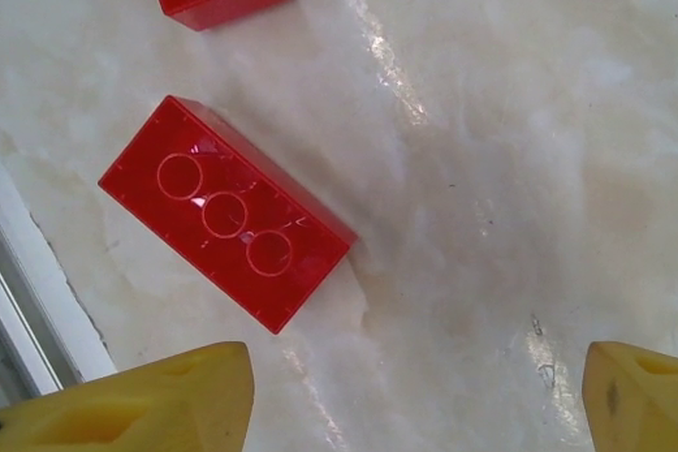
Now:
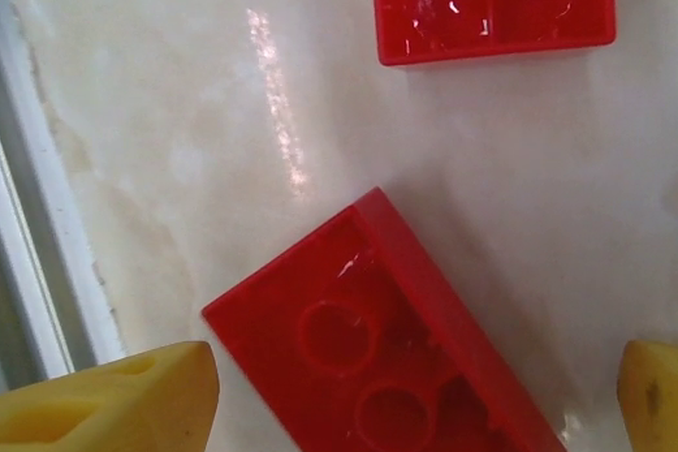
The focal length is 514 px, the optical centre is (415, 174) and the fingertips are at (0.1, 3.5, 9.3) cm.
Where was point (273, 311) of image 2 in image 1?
[141, 172]
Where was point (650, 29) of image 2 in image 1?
out of view
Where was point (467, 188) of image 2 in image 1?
[253, 92]
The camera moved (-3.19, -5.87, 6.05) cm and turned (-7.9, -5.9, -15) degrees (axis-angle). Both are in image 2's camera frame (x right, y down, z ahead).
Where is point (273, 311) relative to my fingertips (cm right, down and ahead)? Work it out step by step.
Match in image 1: (141, 172)
Lens distortion: small
With the camera's turn undone = (141, 172) rotated by (7.9, 5.9, 15) degrees = (219, 41)
Parallax in y = 41 - 311 = -270 px
Pixels from centre = 41 - 174 = -133 px
Depth = (focal length * move down - pixels from centre * move ahead) / parallax = (514 * (-5.87) - (-133) * 6.05) / (-270) = (-3017.18 - (-804.65)) / (-270) = -2212.53 / (-270) = 8.2 cm
Right of the camera = (x - centre x) * depth / focal length = (273 - 415) * 8.2 / 514 = -2.3 cm
Down from the camera = (y - centre y) * depth / focal length = (311 - 174) * 8.2 / 514 = 2.2 cm
Offset = (right, down, depth) - fingertips = (-2.3, 2.2, 8.2) - (0.1, 3.5, 9.3) = (-2.4, -1.3, -1.1) cm
Would closing now pinch that exact spot? maybe
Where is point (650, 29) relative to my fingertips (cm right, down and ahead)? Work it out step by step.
Match in image 1: out of view, so can't triangulate
Estimated depth: about 8.7 cm
Right of the camera = (x - centre x) * depth / focal length = (650 - 415) * 8.7 / 514 = 4.0 cm
Down from the camera = (y - centre y) * depth / focal length = (29 - 174) * 8.7 / 514 = -2.5 cm
Offset = (right, down, depth) - fingertips = (4.0, -2.5, 8.7) - (0.1, 3.5, 9.3) = (3.9, -6.0, -0.6) cm
Would closing now pinch that exact spot? no
